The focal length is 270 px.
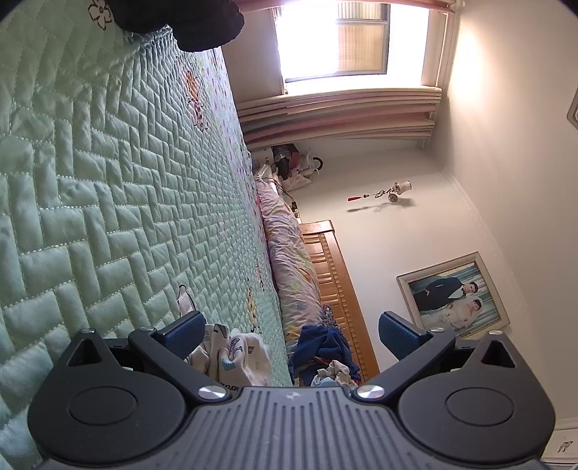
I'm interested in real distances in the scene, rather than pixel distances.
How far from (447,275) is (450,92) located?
182.7 centimetres

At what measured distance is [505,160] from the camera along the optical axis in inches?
65.16

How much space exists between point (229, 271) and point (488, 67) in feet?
8.294

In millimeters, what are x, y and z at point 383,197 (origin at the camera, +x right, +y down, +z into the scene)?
(885, -502, 2496)

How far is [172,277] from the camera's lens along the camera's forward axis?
178mm

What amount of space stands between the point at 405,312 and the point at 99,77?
2114 mm

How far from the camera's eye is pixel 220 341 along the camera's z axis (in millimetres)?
198

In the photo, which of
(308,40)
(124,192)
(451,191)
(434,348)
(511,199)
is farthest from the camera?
(451,191)

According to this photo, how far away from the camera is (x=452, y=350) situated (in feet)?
0.249

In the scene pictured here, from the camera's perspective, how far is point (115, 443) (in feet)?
0.118

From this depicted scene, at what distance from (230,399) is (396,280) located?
2162mm

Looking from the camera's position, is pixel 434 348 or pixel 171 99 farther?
pixel 171 99

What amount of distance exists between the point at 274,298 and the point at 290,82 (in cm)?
211.1

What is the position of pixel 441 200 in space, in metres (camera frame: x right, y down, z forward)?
(1.513, -0.500, 2.405)

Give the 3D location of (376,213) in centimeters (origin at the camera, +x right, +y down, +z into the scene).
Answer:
(78.0, -33.6, 240.0)

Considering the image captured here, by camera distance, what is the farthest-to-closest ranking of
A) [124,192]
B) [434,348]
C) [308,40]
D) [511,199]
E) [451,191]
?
[451,191] > [308,40] > [511,199] > [124,192] > [434,348]

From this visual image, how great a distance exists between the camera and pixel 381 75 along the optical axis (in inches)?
100.02

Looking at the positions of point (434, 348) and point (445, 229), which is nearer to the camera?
point (434, 348)

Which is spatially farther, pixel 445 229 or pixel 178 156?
pixel 445 229

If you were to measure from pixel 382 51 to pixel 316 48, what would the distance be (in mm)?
882

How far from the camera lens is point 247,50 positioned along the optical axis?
1.648 m

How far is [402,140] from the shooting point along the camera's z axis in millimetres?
2731

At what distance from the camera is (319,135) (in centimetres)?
234.7
